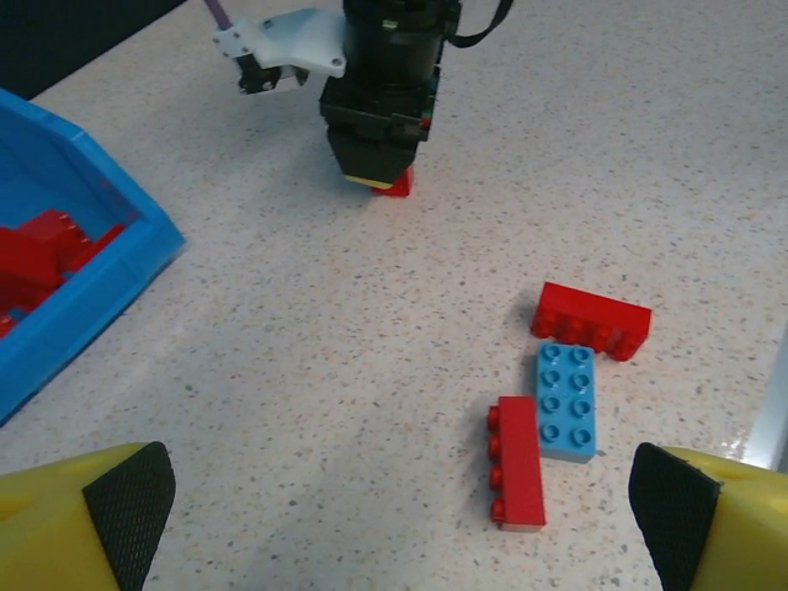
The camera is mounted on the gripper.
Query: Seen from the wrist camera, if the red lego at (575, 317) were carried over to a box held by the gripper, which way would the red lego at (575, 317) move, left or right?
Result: left
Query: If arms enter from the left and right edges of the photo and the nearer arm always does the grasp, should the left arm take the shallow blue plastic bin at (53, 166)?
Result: yes
